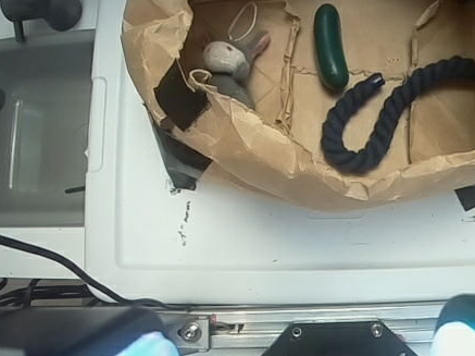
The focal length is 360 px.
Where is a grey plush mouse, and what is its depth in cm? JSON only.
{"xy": [229, 60], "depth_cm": 25.6}
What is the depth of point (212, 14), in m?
0.298
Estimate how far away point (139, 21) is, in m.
0.200
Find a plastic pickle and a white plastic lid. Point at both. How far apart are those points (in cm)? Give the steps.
Plastic pickle: pixel (330, 44), depth ≈ 27.9 cm
White plastic lid: pixel (320, 241), depth ≈ 28.4 cm
Offset in the image plane ≈ 15.5 cm
Depth offset = 28.4 - 27.9 = 0.5 cm
Total distance = √(offset in the image plane² + depth offset²) = √(15.5² + 0.5²) = 15.5 cm
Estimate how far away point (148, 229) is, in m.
0.288
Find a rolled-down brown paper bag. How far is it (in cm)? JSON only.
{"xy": [286, 171], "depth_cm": 16.8}
